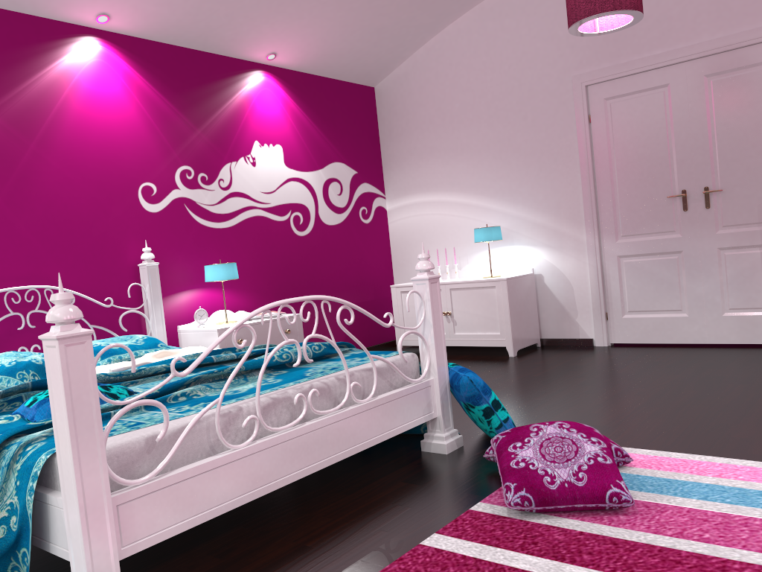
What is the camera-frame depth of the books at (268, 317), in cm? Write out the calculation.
Edge pixels: (250, 320), (285, 315)
Real size across the view ≈ 25.4 cm
Apparent size = sqrt((285 - 250)^2 + (320 - 315)^2) = 35 px
Focal length ≈ 660 px
Depth = focal length * real size / apparent size = 660 * 25.4 / 35 = 479.0 cm
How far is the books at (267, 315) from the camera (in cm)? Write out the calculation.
Edge pixels: (252, 317), (288, 316)
Real size across the view ≈ 25.6 cm
Apparent size = sqrt((288 - 252)^2 + (317 - 316)^2) = 36 px
Depth = focal length * real size / apparent size = 660 * 25.6 / 36 = 469.3 cm
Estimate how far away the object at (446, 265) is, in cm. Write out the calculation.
Edge pixels: (445, 248), (448, 279)
Real size across the view ≈ 27.3 cm
Apparent size = sqrt((448 - 445)^2 + (279 - 248)^2) = 31 px
Depth = focal length * real size / apparent size = 660 * 27.3 / 31 = 581.2 cm
